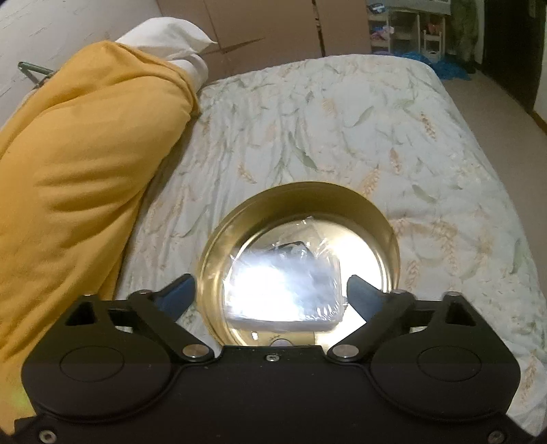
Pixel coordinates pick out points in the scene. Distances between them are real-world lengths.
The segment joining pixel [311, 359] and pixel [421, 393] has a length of 3.0 cm.
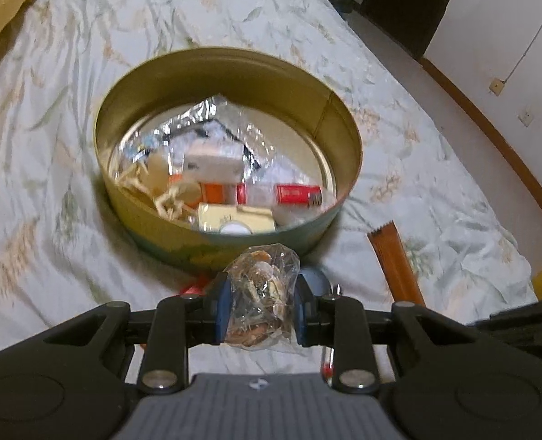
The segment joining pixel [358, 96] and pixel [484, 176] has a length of 142.0 cm.
